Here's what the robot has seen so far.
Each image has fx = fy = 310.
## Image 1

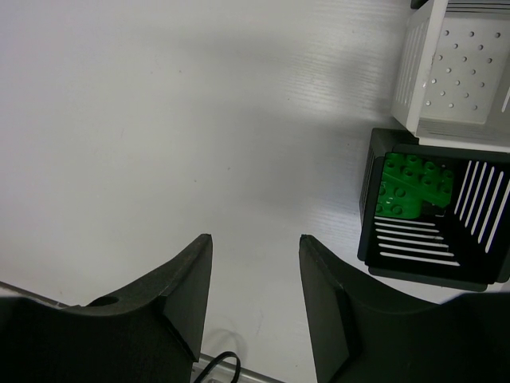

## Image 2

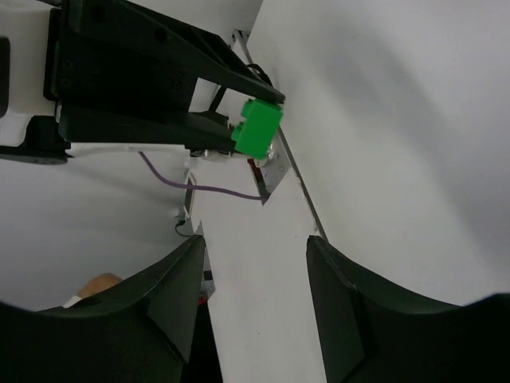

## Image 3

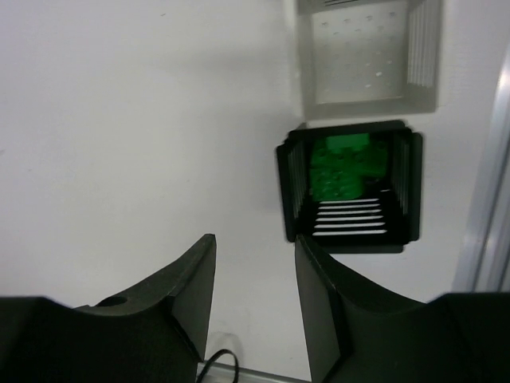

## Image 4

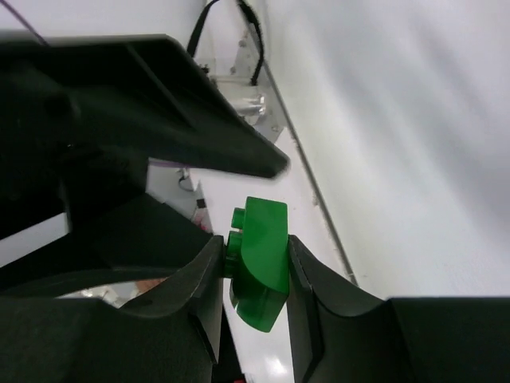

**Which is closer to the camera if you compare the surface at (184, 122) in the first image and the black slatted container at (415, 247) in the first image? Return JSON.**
{"result": "black slatted container at (415, 247) in the first image"}

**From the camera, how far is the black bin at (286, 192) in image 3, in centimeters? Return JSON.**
{"result_cm": 20.7}

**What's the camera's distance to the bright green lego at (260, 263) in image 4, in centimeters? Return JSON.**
{"result_cm": 11.7}

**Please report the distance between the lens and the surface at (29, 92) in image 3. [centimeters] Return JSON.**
{"result_cm": 35.6}

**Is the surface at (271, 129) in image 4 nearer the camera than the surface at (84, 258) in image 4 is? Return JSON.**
{"result": false}

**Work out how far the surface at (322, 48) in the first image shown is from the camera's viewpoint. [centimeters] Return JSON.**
{"result_cm": 26.2}

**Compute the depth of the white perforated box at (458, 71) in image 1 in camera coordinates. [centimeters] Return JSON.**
{"result_cm": 24.0}

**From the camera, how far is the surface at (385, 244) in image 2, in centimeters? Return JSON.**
{"result_cm": 38.4}

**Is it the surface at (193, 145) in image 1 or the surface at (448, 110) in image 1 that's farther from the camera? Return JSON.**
{"result": "surface at (193, 145) in image 1"}

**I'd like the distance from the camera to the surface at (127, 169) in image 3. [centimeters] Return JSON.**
{"result_cm": 35.8}

